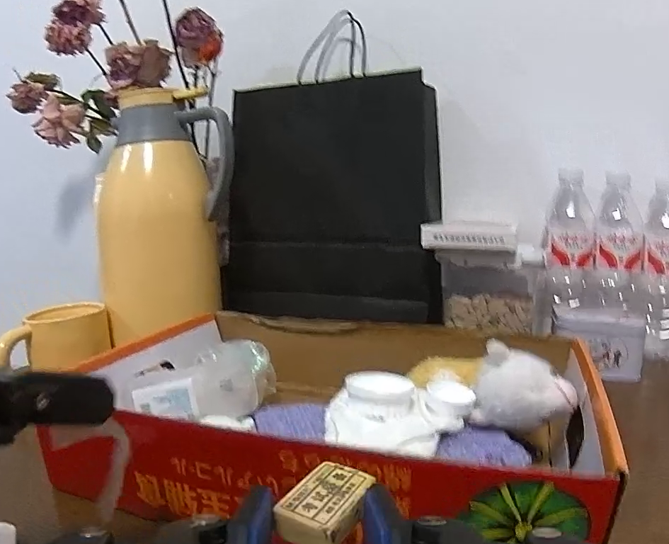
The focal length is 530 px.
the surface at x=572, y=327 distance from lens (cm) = 51.1
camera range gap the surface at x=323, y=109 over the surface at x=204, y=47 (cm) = 8.6
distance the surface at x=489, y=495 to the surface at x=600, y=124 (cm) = 56.7
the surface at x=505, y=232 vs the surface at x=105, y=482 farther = surface at x=505, y=232
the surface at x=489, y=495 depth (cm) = 18.8
